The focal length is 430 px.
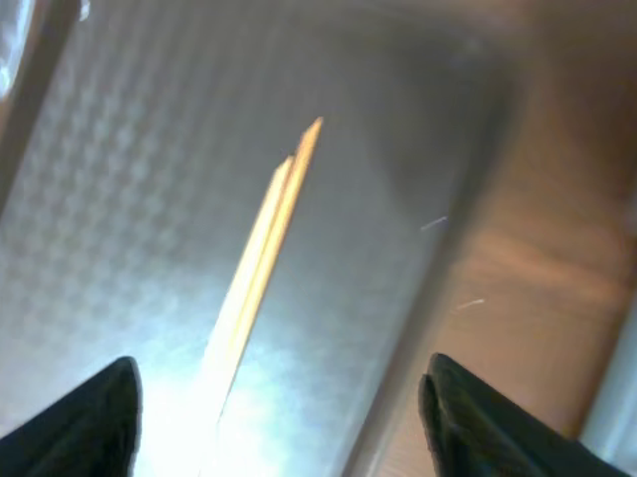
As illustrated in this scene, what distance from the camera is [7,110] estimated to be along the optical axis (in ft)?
0.893

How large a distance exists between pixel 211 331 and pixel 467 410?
215 mm

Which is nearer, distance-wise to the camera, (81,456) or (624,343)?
(81,456)

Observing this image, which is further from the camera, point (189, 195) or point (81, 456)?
point (189, 195)

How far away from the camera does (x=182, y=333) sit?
0.270 metres

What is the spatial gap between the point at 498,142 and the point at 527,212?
4.5 cm

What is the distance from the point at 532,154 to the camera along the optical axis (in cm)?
26.6

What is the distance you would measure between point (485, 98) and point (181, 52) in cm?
19.1

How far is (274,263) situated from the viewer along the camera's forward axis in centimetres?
26.8

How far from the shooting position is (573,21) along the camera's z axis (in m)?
0.264

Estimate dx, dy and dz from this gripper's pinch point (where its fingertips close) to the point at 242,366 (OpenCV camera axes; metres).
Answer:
(-0.039, 0.046, 0.174)

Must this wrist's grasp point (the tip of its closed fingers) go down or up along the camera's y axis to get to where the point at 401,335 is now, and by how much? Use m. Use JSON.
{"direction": "down", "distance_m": 0.024}

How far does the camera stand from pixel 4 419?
0.274 metres

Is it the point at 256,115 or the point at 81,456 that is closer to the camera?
the point at 81,456

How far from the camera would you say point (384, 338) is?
266 mm

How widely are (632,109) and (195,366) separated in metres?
0.301

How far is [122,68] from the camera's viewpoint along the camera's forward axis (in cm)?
27.2

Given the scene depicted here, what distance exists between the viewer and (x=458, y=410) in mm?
83

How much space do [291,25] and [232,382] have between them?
0.747 feet

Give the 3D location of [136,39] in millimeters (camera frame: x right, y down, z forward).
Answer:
(-120, -132, 271)

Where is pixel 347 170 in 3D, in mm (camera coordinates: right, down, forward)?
(17, -42, 267)

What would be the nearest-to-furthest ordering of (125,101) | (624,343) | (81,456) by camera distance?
1. (81,456)
2. (624,343)
3. (125,101)

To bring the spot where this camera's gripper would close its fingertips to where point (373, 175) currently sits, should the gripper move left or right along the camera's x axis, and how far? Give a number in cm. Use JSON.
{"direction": "right", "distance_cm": 4.3}

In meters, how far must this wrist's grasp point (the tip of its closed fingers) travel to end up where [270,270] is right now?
0.176

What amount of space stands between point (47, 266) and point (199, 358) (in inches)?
4.79

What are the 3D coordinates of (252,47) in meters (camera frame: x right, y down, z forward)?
(-0.042, -0.122, 0.269)

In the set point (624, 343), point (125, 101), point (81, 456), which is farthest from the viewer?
point (125, 101)
